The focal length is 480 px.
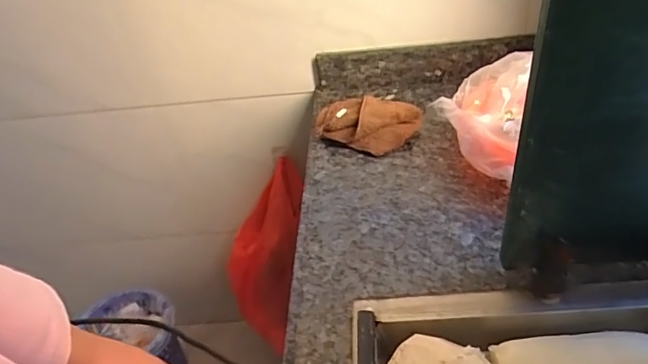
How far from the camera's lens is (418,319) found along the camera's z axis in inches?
22.19

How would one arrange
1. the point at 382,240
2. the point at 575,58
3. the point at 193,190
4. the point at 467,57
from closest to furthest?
the point at 575,58
the point at 382,240
the point at 467,57
the point at 193,190

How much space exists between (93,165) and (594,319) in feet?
3.611

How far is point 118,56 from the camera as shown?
3.335ft

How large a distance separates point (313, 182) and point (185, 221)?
2.037ft

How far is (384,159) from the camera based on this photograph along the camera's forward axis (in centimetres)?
80.4

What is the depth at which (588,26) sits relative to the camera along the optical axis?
1.181ft

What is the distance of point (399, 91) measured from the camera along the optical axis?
0.979 meters

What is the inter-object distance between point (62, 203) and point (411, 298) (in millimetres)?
993

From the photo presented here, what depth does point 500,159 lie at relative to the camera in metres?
0.659

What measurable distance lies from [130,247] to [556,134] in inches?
45.15

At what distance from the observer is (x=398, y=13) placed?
1.025m

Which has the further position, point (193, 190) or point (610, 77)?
point (193, 190)

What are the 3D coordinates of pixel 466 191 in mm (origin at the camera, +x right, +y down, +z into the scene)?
(216, 14, 719)

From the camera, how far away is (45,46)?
41.68 inches

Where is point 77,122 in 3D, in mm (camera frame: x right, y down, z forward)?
(-550, -133, 1120)

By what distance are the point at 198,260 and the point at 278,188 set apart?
15.11 inches

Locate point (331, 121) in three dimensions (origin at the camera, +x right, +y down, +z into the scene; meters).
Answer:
(0.015, -0.106, 0.852)

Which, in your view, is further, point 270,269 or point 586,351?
point 270,269

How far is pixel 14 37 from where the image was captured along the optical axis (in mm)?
1060

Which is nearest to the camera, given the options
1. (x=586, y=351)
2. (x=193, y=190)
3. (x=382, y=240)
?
(x=586, y=351)

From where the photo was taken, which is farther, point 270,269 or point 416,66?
point 270,269

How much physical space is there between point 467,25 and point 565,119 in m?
0.771
